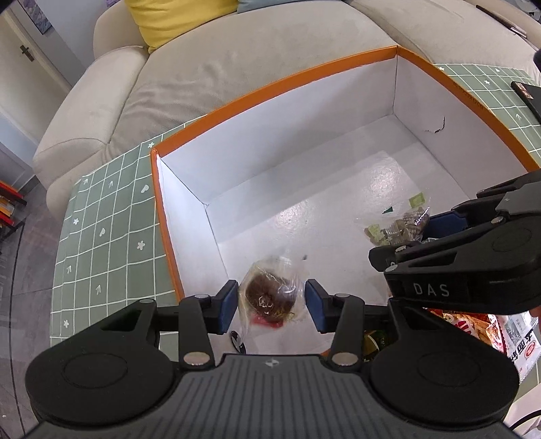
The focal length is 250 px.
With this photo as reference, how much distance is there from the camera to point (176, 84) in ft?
1.520

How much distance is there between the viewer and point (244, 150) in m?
0.262

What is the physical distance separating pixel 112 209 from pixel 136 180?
0.211 feet

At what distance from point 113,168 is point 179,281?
0.384m

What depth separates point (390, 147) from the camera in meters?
0.279

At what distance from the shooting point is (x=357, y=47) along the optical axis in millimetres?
395

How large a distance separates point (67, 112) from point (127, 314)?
2.510 ft

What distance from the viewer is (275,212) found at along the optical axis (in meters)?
0.280

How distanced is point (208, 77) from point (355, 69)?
34.3cm

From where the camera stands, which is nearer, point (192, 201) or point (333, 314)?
point (333, 314)

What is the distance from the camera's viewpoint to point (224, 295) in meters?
0.116

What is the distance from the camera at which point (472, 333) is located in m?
0.126

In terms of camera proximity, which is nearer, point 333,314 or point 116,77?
point 333,314

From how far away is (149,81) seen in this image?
52.1cm

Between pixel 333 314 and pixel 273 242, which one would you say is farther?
pixel 273 242

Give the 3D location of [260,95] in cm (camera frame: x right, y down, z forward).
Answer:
(-1.0, -12.2, 21.3)

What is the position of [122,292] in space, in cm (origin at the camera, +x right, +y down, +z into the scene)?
(-20.1, 9.0, 29.0)
